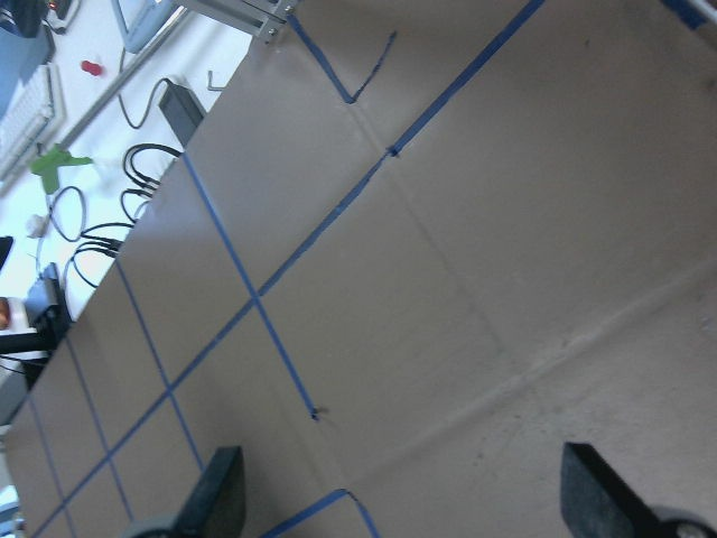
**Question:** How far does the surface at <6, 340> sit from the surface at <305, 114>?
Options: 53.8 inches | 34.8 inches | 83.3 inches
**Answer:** 34.8 inches

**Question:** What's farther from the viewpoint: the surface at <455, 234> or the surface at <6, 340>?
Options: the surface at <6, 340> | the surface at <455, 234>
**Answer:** the surface at <6, 340>

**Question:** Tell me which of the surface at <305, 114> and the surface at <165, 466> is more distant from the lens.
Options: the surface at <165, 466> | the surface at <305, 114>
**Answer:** the surface at <165, 466>

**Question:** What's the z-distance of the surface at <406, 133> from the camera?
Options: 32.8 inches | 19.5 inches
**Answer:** 19.5 inches

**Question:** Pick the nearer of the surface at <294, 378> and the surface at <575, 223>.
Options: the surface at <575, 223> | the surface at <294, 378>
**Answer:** the surface at <575, 223>

